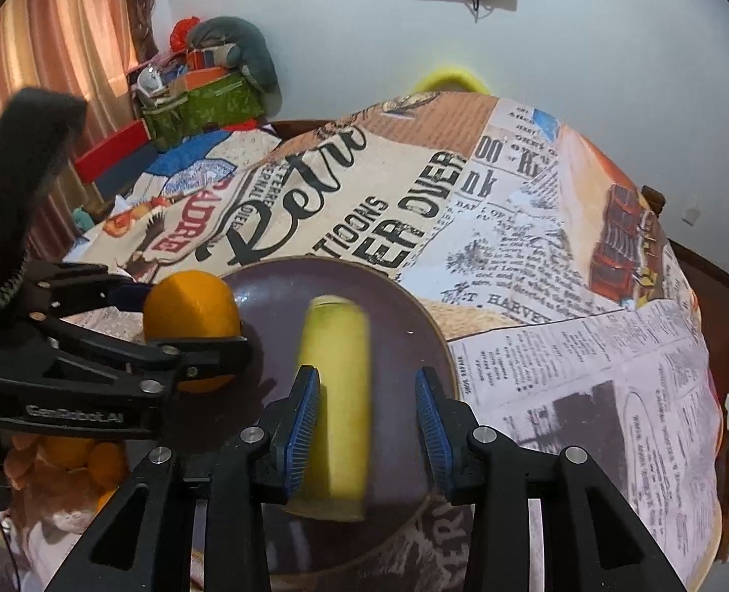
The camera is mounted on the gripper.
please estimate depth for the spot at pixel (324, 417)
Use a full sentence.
From where the picture was taken, the spot at pixel (324, 417) is about 10.5cm away.

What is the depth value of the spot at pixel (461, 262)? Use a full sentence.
The distance from the camera to the spot at pixel (461, 262) is 24.1cm.

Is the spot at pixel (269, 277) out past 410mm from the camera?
No.

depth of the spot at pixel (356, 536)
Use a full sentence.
The camera sees the spot at pixel (356, 536) at a depth of 10.6cm.

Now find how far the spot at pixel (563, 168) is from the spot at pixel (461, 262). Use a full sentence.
Taking depth into account, the spot at pixel (461, 262) and the spot at pixel (563, 168) are 25.3cm apart.

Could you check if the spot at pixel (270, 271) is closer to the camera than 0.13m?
No.

